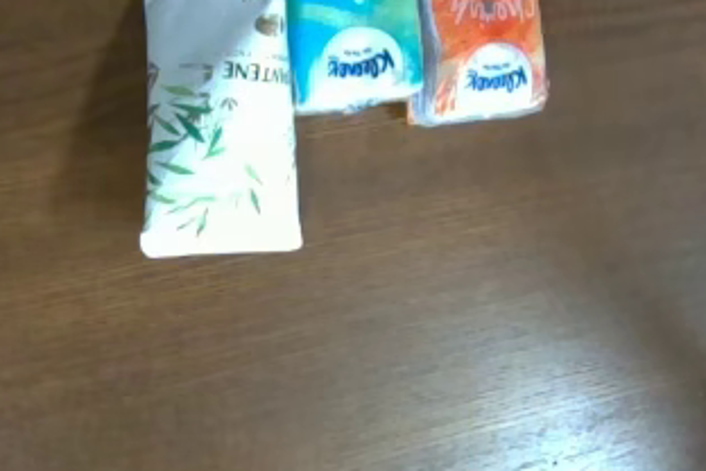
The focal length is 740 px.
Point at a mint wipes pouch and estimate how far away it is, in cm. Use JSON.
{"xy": [354, 28], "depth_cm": 28.0}
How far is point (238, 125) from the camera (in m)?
0.265
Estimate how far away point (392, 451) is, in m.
0.334
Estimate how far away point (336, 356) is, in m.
0.324
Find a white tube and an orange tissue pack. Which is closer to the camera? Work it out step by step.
White tube: at (218, 107), depth ≈ 26.1 cm
Orange tissue pack: at (485, 73), depth ≈ 29.1 cm
Depths: 26.1 < 29.1
Closer to the camera: white tube
